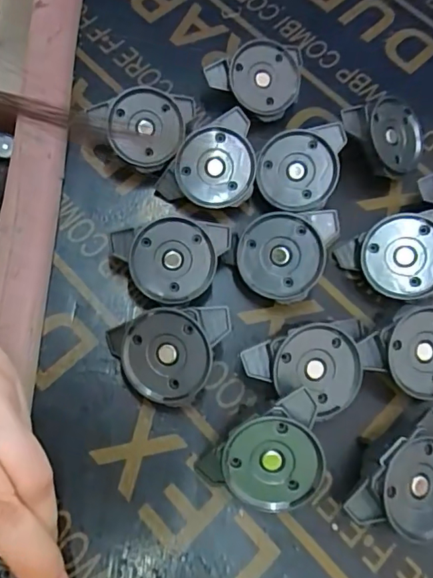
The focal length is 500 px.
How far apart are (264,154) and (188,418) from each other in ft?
0.471

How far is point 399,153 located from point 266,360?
14.5cm

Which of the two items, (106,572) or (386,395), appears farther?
(386,395)

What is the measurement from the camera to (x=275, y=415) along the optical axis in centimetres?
22.1

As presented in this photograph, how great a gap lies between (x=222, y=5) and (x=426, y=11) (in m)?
0.141

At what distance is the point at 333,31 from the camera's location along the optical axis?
1.086ft

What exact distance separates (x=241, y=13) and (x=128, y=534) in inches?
12.48

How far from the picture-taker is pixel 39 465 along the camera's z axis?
0.632 feet

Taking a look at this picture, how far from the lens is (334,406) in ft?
0.794

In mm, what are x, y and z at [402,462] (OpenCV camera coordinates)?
(78, 73, 227)

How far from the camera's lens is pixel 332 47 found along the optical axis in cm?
32.6

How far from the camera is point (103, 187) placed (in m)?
0.276

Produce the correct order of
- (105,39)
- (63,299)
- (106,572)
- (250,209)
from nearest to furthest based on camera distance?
(106,572), (63,299), (250,209), (105,39)

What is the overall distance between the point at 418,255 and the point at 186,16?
210mm

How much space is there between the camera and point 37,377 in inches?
9.42

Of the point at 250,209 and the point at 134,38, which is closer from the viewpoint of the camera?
the point at 250,209

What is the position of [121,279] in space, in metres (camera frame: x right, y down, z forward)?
(-0.051, -0.005, 0.260)

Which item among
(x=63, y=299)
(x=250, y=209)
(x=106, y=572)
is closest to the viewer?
(x=106, y=572)

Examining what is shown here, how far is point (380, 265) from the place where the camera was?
0.266m

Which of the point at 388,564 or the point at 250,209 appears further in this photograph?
the point at 250,209

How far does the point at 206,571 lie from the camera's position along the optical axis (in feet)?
0.738

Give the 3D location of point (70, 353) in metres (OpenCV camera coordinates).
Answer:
(-0.073, 0.031, 0.245)

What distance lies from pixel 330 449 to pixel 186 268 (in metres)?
0.108
